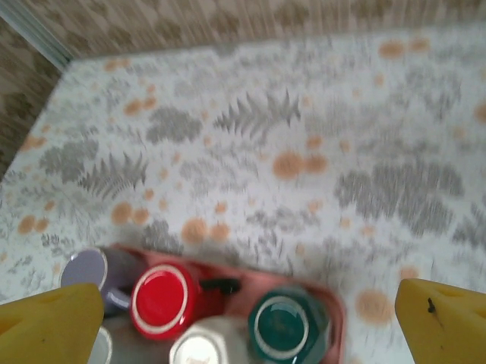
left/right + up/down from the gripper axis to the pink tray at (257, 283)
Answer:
0.6 inches right / 8.3 inches down
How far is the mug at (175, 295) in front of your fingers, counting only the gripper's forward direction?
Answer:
approx. 6.8 inches
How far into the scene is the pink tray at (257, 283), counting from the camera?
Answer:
approx. 15.2 inches
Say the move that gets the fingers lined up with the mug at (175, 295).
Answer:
3.0 inches left / 7.0 inches down
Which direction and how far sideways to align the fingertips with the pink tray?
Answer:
0.6 inches right
